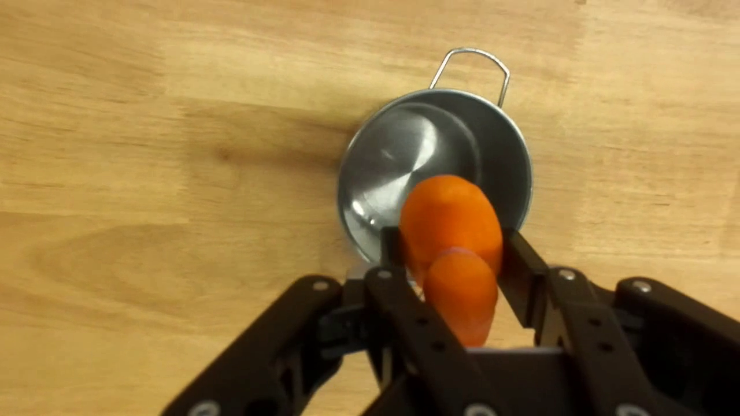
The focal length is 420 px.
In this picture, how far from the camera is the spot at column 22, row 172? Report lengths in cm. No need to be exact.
25
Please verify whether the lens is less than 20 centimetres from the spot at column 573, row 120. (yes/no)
no
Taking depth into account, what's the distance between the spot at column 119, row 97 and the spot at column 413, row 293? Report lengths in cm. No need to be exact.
22
